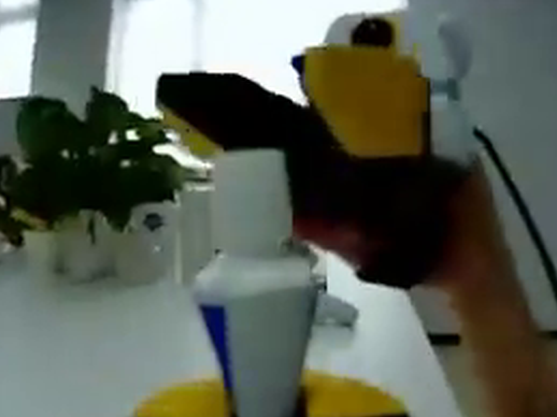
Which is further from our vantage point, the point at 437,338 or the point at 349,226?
the point at 437,338

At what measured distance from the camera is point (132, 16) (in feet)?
8.324

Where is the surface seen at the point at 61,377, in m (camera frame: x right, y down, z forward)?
(-0.221, 0.177, 0.400)

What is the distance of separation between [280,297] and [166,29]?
9.006 feet

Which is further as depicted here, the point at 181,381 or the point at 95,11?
the point at 95,11

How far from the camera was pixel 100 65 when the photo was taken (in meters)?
2.557

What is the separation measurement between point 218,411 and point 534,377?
254 mm

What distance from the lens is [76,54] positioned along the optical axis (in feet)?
8.459

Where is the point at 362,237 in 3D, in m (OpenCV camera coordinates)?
(0.036, 0.013, 0.191)

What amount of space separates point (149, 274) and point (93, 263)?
0.359 ft

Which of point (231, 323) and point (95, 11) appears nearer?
point (231, 323)

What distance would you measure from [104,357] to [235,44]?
89.60 inches

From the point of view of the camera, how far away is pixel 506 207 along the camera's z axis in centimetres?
218.5

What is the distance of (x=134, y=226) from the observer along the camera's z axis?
0.814 m

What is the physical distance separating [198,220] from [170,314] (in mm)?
232

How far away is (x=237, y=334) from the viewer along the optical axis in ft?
0.275

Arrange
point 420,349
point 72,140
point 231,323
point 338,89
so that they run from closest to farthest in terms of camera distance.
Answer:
point 231,323 → point 338,89 → point 420,349 → point 72,140

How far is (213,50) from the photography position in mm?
2469

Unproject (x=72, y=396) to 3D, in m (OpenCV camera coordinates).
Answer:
(-0.193, 0.181, 0.367)

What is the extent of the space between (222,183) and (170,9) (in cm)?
276.5

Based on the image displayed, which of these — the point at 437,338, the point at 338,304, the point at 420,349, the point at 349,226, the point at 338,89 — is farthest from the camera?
the point at 437,338

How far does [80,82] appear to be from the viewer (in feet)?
8.484

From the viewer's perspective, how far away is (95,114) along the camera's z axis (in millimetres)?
803
